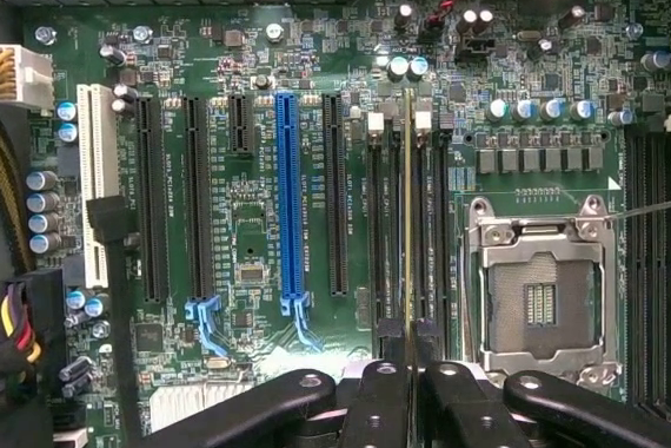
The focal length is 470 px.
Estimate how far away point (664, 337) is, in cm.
22.5
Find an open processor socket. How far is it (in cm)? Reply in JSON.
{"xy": [540, 297], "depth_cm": 22.0}
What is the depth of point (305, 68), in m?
0.21
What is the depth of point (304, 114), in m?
0.21
